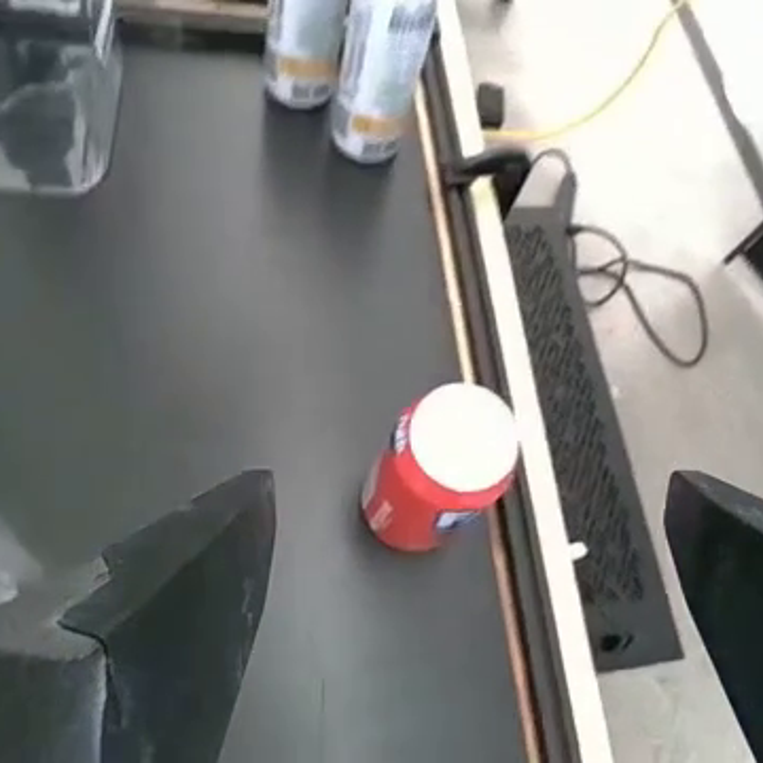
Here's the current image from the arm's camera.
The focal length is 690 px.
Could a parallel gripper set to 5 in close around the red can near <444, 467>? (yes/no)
Yes
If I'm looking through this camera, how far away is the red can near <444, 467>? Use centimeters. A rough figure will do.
Somewhere near 33 cm.
